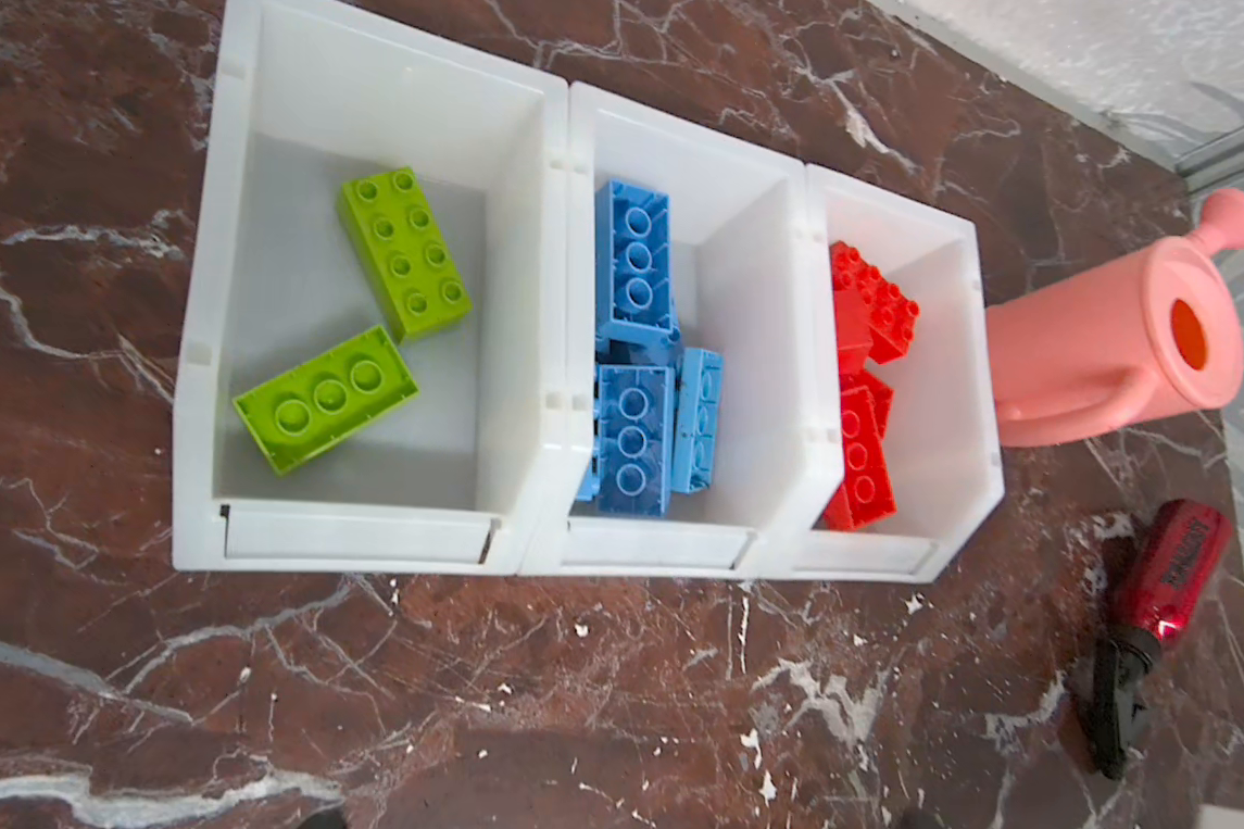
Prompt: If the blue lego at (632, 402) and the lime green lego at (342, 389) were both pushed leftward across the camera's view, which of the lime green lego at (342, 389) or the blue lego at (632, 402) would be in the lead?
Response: the lime green lego

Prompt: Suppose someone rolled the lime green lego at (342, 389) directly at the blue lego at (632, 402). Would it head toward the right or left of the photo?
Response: right

